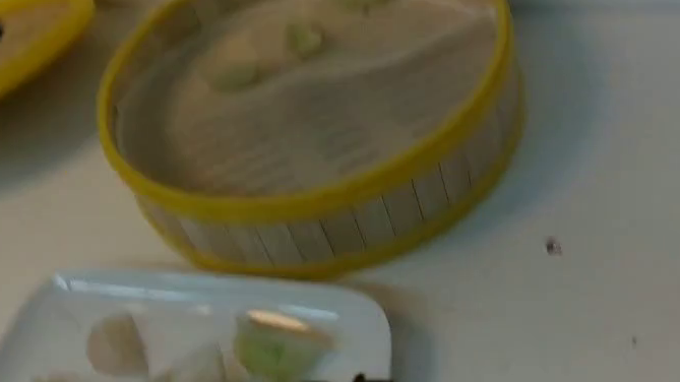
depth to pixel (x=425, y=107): 21.7 inches
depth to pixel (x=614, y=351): 17.9 inches
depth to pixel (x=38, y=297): 21.3 inches
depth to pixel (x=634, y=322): 18.3 inches
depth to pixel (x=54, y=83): 28.8 inches
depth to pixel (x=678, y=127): 21.5 inches
